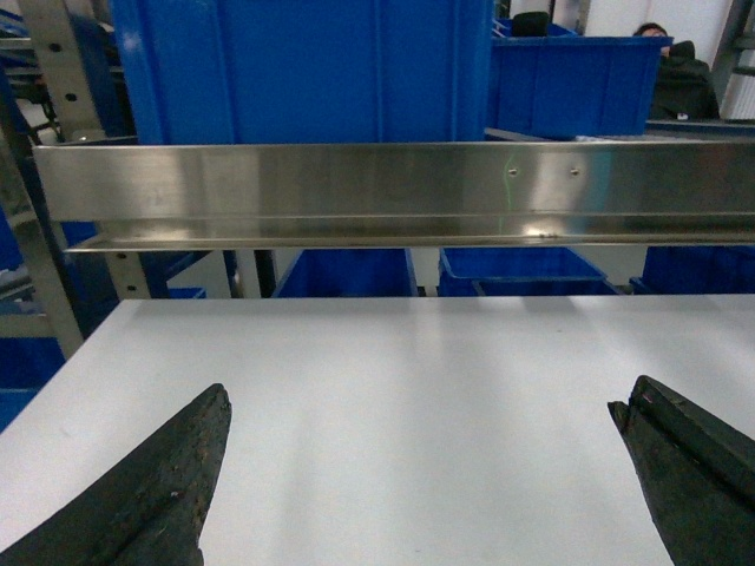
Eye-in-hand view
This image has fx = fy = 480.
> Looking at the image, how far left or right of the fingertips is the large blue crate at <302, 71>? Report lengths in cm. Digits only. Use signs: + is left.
8.1
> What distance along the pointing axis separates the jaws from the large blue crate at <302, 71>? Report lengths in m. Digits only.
0.380
